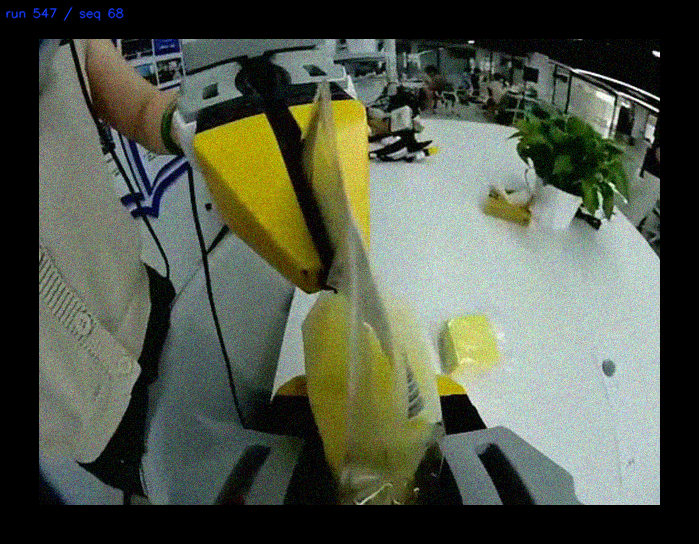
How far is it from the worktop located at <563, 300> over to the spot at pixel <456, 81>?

The distance is about 5.694 m.

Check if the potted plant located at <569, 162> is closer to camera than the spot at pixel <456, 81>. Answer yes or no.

yes

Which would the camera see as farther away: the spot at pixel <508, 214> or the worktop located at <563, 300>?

I'd go with the spot at pixel <508, 214>.

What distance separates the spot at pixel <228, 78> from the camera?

The depth is 0.078 m.

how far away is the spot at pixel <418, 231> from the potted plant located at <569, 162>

Around 0.410 m.

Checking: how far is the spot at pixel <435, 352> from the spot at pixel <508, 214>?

0.436 m or so.

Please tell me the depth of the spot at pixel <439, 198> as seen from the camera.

I'd say 0.675 m.

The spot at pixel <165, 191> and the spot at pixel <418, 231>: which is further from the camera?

That's the spot at pixel <165, 191>.

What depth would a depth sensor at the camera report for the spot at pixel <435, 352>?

About 0.370 m from the camera.

